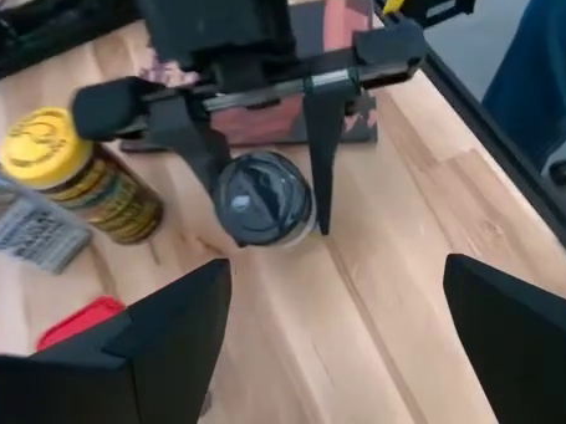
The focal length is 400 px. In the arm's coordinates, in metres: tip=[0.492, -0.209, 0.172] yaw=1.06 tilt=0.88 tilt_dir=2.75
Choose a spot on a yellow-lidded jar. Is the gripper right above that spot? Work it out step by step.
Yellow-lidded jar: pixel (62, 164)
Going straight down, the gripper lands at: (364, 364)
Error right in the image ≈ -0.154 m
Error up in the image ≈ 0.090 m
Image right, in the arm's axes = (cos(yaw), sin(yaw)) = (cos(1.06), sin(1.06)) = (0.489, 0.872)
Image up, in the arm's axes = (-sin(yaw), cos(yaw)) = (-0.872, 0.489)
Move = error right × image right + error up × image up = -0.154 × (0.489, 0.872) + 0.090 × (-0.872, 0.489) = (-0.154, -0.090) m
New position = tip + move = (0.492, -0.209) + (-0.154, -0.090) = (0.338, -0.299) m
Length of the move = √((-0.154)² + (-0.090)²) = 0.178 m
Lined up (within 0.02 m)? 0.178 ≥ 0.02, so no
